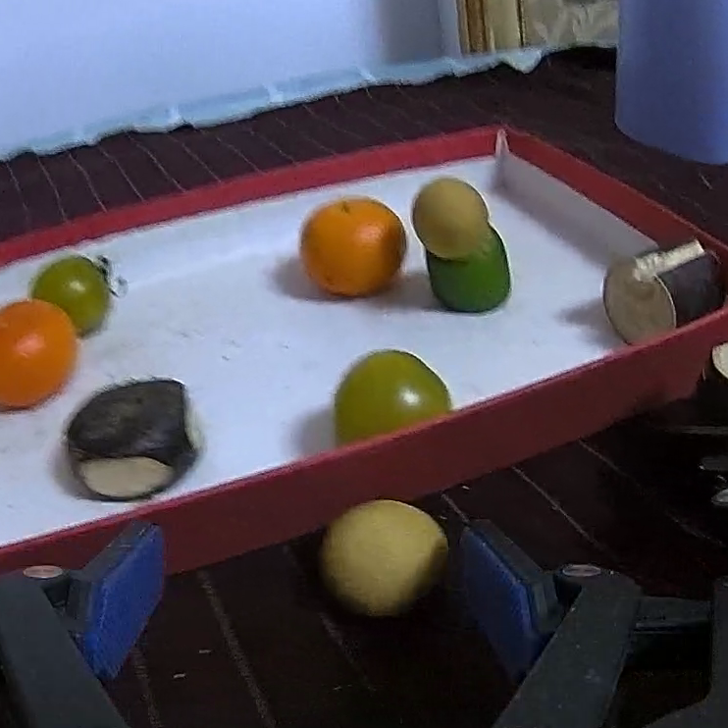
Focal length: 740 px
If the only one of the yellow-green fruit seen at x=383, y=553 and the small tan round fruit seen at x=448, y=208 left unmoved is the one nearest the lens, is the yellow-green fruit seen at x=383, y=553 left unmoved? Yes
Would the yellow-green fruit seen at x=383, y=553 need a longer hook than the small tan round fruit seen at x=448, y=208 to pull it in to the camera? No
